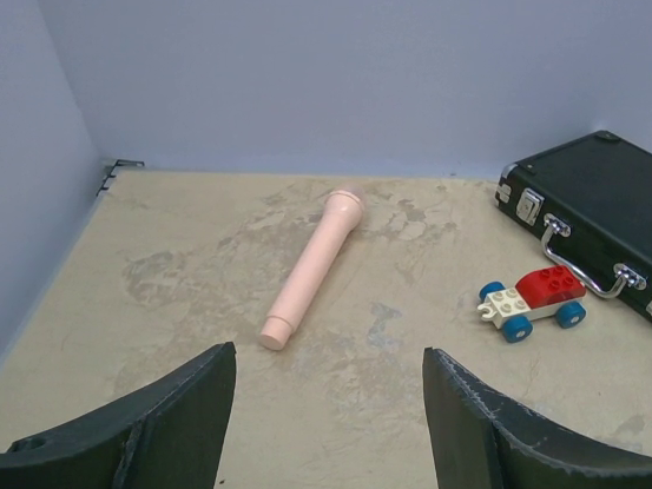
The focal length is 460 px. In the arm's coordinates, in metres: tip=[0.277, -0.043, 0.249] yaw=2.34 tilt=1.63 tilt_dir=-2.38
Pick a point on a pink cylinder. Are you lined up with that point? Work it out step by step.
Pink cylinder: pixel (344, 205)
Where the gripper would land if lowered straight down: below the picture
Gap right in the picture ≈ 0.007 m
Gap up in the picture ≈ 0.348 m
Picture right, in the arm's axes = (cos(yaw), sin(yaw)) = (cos(2.34), sin(2.34)) = (-0.696, 0.718)
Picture up, in the arm's axes = (-sin(yaw), cos(yaw)) = (-0.718, -0.696)
Move = gap right · picture right + gap up · picture up = 0.007 · (-0.696, 0.718) + 0.348 · (-0.718, -0.696) = (-0.255, -0.237) m
Goal = tip + move = (0.277, -0.043) + (-0.255, -0.237) = (0.022, -0.280) m
Length of the move = √((-0.255)² + (-0.237)²) = 0.348 m
Lined up (within 0.02 m)? 0.348 ≥ 0.02, so no
